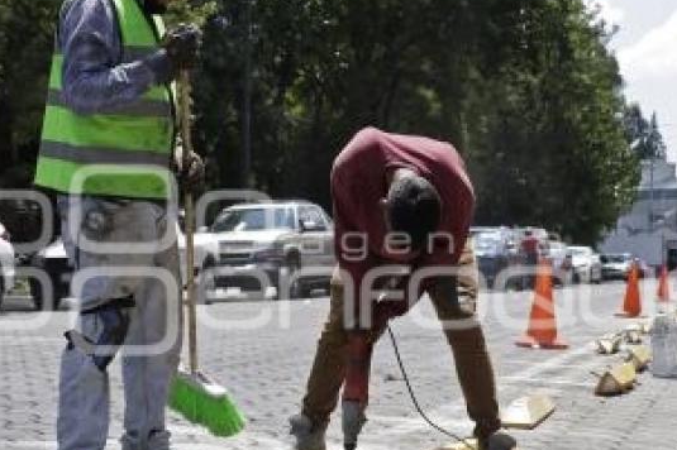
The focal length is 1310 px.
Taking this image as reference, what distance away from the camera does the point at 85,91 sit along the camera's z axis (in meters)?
4.57

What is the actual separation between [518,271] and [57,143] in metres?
31.1

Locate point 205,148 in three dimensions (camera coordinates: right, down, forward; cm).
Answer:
(-337, -194, 3326)

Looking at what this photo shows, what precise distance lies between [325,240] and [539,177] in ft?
103

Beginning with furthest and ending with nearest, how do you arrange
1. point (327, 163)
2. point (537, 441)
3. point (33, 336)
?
1. point (327, 163)
2. point (33, 336)
3. point (537, 441)

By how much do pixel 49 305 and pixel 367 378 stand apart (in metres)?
13.7

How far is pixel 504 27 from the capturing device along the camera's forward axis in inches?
1575

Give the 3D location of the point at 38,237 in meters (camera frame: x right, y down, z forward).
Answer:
(-6.13, 0.25, 26.75)

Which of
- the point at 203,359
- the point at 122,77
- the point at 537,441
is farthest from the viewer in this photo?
the point at 203,359

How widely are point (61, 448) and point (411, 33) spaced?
1364 inches

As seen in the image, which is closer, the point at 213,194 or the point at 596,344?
the point at 596,344

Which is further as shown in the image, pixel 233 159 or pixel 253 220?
pixel 233 159

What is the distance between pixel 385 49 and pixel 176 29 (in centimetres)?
3510

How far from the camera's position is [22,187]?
28393 millimetres

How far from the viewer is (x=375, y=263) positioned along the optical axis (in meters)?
5.32

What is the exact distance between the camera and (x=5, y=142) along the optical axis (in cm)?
2776

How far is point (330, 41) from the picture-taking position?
38240mm

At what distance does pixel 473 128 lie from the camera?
48136 millimetres

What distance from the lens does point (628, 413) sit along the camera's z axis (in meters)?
8.11

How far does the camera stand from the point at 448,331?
211 inches

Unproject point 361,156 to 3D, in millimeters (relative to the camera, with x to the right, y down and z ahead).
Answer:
(90, -274, 5212)

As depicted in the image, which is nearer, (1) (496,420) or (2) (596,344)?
(1) (496,420)

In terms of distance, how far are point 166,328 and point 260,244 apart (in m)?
18.2
